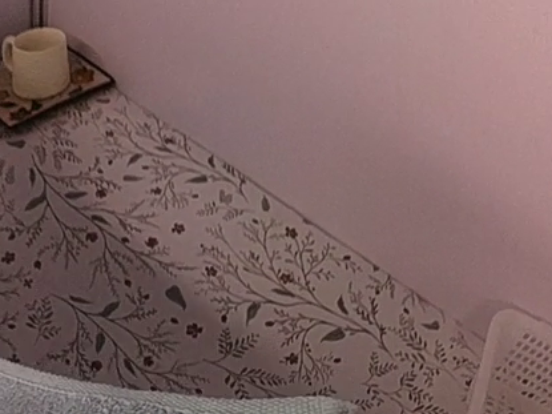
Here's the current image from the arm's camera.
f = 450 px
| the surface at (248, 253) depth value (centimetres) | 55.2 |
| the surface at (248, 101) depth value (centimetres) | 58.4 |
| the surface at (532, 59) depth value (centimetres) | 35.3 |
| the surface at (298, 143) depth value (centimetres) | 56.6 |
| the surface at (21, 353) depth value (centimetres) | 39.0 |
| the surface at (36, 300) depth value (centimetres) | 43.8 |
